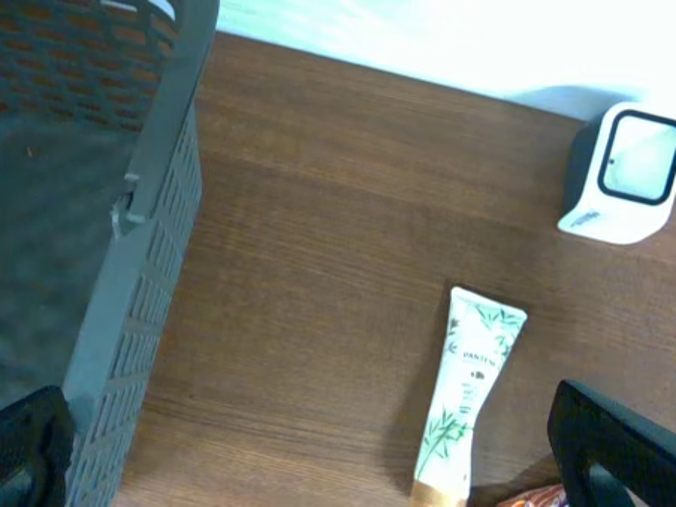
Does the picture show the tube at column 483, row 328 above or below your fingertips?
above
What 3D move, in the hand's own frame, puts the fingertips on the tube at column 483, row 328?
167mm right, then 219mm down, then 325mm forward
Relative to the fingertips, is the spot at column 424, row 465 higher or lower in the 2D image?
lower
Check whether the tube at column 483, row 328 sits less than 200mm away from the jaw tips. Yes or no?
no
